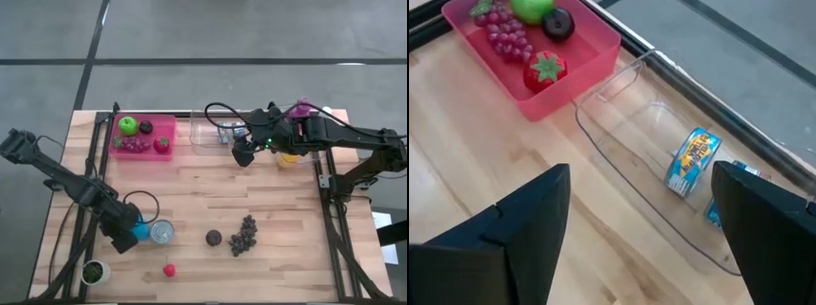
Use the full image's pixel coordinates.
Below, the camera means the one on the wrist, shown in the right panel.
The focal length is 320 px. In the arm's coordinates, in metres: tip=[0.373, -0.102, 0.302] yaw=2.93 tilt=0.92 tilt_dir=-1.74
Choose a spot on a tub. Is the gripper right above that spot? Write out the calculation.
Tub: pixel (629, 138)
Spot straight below the gripper: (639, 284)
Gap right in the picture ≈ -0.009 m
Gap up in the picture ≈ 0.193 m
Picture right, in the arm's axes = (cos(yaw), sin(yaw)) = (cos(2.93), sin(2.93)) = (-0.978, 0.210)
Picture up, in the arm's axes = (-sin(yaw), cos(yaw)) = (-0.210, -0.978)
Move = gap right · picture right + gap up · picture up = -0.009 · (-0.978, 0.210) + 0.193 · (-0.210, -0.978) = (-0.032, -0.191) m
Target = tip + move = (0.373, -0.102) + (-0.032, -0.191) = (0.341, -0.293) m
Length of the move = √((-0.032)² + (-0.191)²) = 0.194 m
Lined up (within 0.02 m)? 0.194 ≥ 0.02, so no
